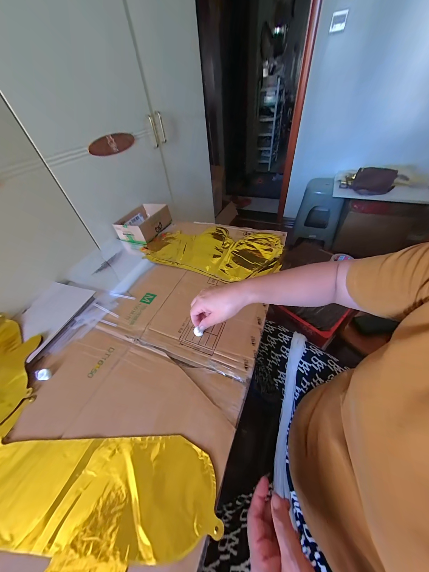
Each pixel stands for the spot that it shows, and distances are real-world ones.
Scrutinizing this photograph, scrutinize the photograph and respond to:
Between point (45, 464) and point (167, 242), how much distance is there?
58.1cm

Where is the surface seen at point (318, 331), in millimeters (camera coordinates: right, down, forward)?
(378, 165, 678)

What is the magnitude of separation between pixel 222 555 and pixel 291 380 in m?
0.35

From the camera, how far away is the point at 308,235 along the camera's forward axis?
200.4 centimetres

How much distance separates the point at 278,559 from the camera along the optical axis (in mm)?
208

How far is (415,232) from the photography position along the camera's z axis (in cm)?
162.8

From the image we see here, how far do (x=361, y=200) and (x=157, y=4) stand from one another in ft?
5.47

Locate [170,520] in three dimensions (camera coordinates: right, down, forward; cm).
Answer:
(-5.4, 28.5, 22.6)

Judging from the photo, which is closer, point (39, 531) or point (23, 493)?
point (39, 531)

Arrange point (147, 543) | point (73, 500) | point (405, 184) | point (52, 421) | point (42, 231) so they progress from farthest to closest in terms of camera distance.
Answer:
point (405, 184), point (42, 231), point (52, 421), point (73, 500), point (147, 543)

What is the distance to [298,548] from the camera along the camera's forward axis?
20.2cm

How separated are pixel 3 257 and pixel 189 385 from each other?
2.293 feet

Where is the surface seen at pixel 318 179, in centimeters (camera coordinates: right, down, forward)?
(106.3, -108.6, 189.7)

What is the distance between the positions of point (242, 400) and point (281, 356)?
0.30 metres

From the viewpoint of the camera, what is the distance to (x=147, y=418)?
0.989ft

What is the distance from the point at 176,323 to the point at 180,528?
0.957 ft

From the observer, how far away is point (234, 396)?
1.049ft

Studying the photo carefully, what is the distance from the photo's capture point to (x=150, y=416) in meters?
0.30

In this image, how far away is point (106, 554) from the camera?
0.703ft

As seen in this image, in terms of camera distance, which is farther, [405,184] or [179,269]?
[405,184]

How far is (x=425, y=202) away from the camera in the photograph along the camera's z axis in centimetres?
146.7

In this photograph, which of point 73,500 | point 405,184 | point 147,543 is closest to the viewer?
point 147,543

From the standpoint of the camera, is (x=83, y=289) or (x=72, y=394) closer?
(x=72, y=394)
